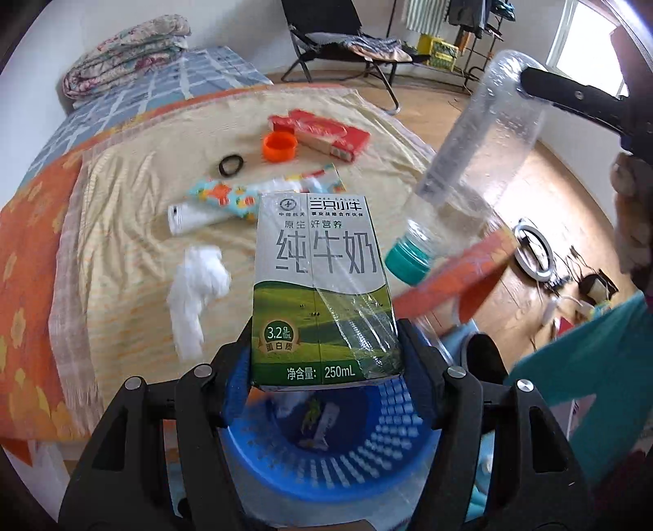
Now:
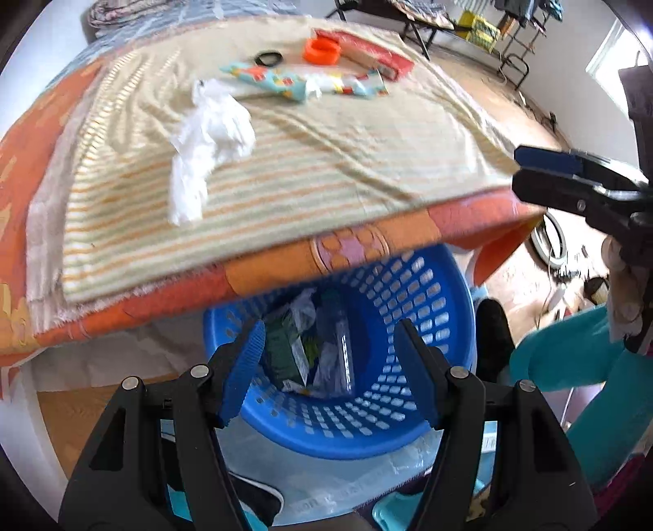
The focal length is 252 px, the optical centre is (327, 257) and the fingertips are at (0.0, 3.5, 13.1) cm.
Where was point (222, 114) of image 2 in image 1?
[200, 269]
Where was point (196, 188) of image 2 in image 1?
[193, 332]
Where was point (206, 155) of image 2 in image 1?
[194, 303]
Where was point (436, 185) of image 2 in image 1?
[393, 281]
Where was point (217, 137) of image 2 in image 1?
[199, 289]
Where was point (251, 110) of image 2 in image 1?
[222, 242]
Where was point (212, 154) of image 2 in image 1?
[198, 301]
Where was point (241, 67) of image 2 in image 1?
[207, 188]
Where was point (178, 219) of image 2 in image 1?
[186, 357]
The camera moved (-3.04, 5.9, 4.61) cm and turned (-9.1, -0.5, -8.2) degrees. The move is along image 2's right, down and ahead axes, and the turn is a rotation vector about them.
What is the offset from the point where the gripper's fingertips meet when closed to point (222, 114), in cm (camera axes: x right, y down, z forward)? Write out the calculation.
Match in image 1: (200, 269)
Lens distortion: too large to triangulate
Estimated depth ≈ 13.1 cm
Right of the camera ≈ -6.6 cm
Down from the camera ≈ -9.0 cm
From the fingertips = (right, down, depth) - fingertips = (-6.6, -9.0, 13.1) - (0.0, 3.5, 13.1) = (-6.6, -12.5, 0.0) cm
Is that point where the fingertips would close? no
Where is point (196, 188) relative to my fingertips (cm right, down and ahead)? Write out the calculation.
Match in image 1: (193, 332)
Lens distortion: too large to triangulate
Estimated depth ≈ 13.7 cm
Right of the camera ≈ -8.1 cm
Down from the camera ≈ -4.3 cm
From the fingertips = (right, down, depth) - fingertips = (-8.1, -4.3, 13.7) - (0.0, 3.5, 13.1) = (-8.1, -7.8, 0.6) cm
Is that point where the fingertips would close? no
